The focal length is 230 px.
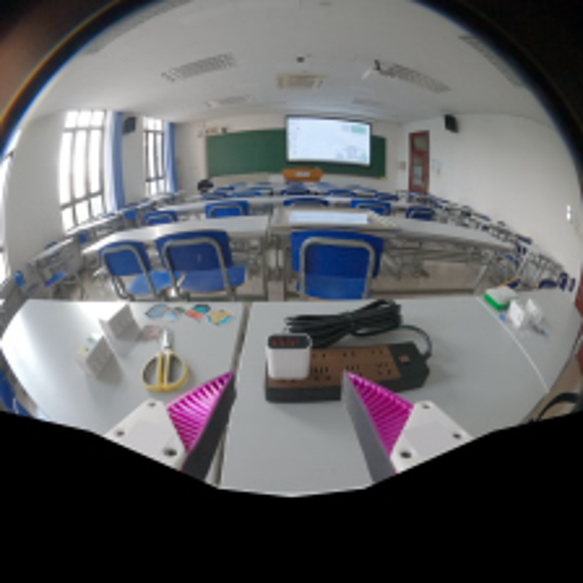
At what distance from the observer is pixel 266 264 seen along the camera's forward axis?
50.03 inches

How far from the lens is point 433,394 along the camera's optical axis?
0.253 meters

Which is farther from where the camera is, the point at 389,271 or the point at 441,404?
the point at 389,271

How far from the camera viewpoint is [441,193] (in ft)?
14.296

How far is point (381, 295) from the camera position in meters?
1.721

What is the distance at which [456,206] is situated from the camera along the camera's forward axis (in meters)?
3.524

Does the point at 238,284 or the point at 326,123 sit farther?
the point at 326,123

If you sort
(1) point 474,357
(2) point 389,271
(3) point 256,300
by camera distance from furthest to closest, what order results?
(2) point 389,271, (3) point 256,300, (1) point 474,357

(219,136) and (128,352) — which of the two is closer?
(128,352)

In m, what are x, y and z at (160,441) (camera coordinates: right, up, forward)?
(-0.052, -0.059, 0.062)

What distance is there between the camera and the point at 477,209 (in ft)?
10.458

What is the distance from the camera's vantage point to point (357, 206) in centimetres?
177.9

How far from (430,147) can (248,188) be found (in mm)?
4930

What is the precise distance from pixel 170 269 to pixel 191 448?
1.104 m

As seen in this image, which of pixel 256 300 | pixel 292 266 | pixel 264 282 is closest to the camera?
pixel 292 266

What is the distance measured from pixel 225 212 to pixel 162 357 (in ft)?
5.556

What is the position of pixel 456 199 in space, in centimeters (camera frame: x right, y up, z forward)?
(373.2, 207.2, 380.4)

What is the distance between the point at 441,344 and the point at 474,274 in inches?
122.75

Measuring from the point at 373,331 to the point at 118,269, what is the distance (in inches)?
49.98

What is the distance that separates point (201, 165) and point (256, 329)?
23.014 ft

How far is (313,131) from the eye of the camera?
5409mm

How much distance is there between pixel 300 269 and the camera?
0.955m

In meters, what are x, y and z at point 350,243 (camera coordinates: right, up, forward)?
(0.221, 0.180, 0.835)
